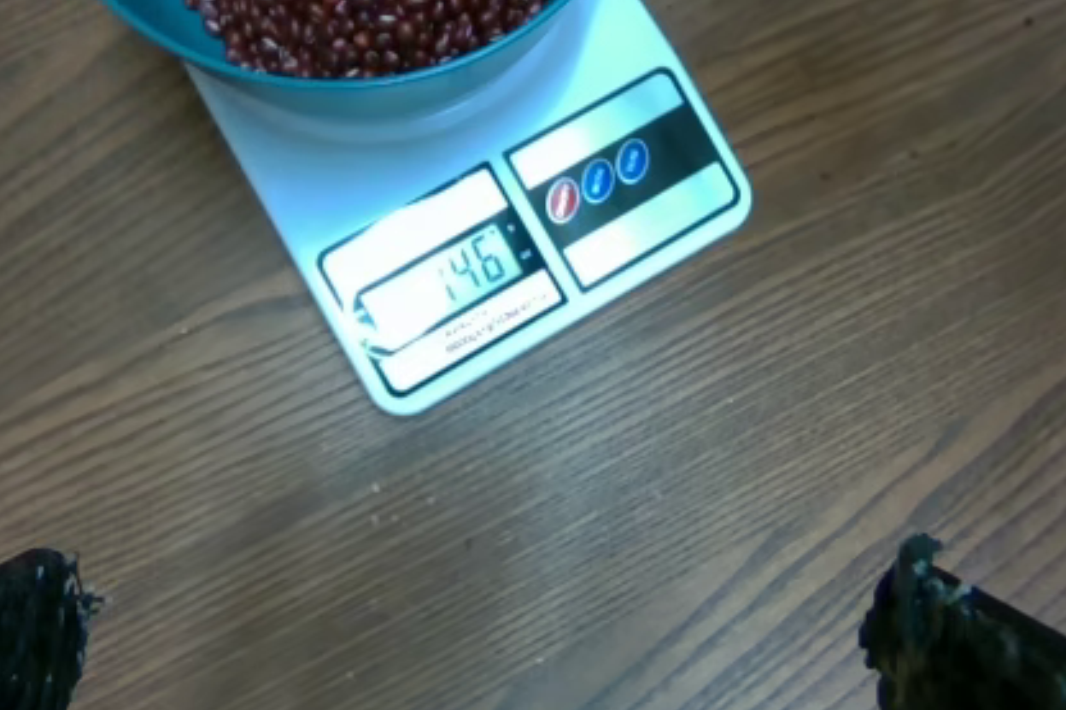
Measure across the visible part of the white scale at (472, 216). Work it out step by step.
Actual size ≈ 15.1 cm
Opposite edges: (290, 251), (661, 38)
Apparent size = √((661 - 290)² + (251 - 38)²) = 428 px
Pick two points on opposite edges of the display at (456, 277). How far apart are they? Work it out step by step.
Actual size ≈ 5.3 cm
Opposite edges: (372, 325), (508, 249)
Apparent size = √((508 - 372)² + (325 - 249)²) = 156 px
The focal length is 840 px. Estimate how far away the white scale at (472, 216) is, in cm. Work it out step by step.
Distance = focal length × actual size / apparent size = 840 × 15.1 / 428 = 29.6 cm
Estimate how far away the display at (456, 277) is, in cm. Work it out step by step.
Distance = focal length × actual size / apparent size = 840 × 5.3 / 156 = 28.5 cm
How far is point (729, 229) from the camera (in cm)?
29.6
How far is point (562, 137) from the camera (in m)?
0.292
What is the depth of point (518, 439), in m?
0.294
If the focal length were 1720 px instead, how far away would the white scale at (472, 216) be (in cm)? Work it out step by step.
Distance = focal length × actual size / apparent size = 1720 × 15.1 / 428 = 60.7 cm
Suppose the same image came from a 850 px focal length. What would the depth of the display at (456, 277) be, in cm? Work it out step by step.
Distance = focal length × actual size / apparent size = 850 × 5.3 / 156 = 28.9 cm
